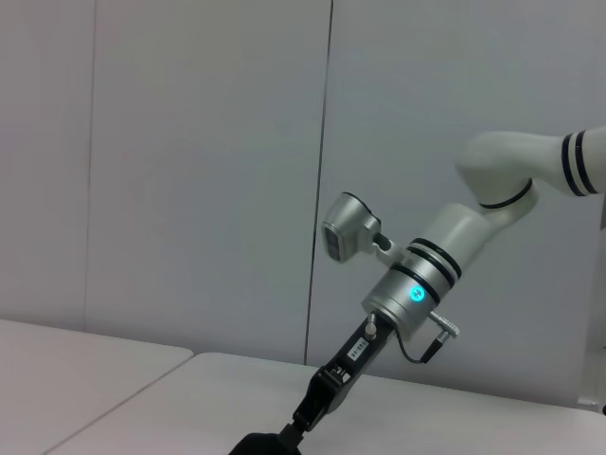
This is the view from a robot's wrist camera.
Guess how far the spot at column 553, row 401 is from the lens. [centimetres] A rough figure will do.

78 cm.

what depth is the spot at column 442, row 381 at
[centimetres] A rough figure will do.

82 cm.

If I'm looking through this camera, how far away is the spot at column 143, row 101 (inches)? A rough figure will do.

34 in.

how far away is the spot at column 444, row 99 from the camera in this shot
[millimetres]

780 mm.

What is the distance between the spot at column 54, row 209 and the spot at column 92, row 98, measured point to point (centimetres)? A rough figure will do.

19 cm.

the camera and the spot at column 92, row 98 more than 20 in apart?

Yes.

